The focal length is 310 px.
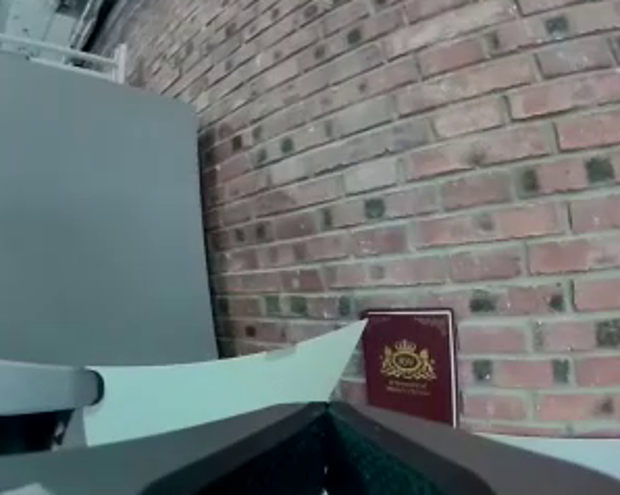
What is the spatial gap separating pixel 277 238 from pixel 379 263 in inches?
9.76

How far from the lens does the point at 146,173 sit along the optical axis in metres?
0.639

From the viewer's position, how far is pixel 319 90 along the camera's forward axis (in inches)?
23.88

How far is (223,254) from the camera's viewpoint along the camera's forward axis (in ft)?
2.670

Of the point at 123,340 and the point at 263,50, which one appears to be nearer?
the point at 123,340

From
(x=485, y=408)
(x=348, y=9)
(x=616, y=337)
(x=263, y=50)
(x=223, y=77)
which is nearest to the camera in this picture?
(x=616, y=337)

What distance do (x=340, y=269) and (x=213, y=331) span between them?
1.194ft

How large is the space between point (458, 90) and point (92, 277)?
0.723 m

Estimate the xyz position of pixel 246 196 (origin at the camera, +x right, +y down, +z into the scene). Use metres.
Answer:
(-0.154, -0.123, 0.750)

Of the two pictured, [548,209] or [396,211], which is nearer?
[548,209]

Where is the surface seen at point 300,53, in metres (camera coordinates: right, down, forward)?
(-0.025, -0.430, 0.631)

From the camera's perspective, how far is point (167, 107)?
0.687m

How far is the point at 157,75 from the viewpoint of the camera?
1.039 meters

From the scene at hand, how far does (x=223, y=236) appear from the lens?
0.810 metres

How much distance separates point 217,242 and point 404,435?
31.73 inches

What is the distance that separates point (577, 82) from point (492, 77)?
130 millimetres

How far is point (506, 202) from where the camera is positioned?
16.33 inches

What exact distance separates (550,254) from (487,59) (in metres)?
0.319

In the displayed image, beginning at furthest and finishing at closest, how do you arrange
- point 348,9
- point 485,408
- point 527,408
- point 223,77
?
point 223,77 > point 348,9 > point 485,408 > point 527,408

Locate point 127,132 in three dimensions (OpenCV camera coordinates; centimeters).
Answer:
(-39.3, -24.6, 60.7)

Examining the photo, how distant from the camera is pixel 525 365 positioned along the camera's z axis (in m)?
0.402

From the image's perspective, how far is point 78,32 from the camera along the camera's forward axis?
1.374 m

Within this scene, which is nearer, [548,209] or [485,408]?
[548,209]
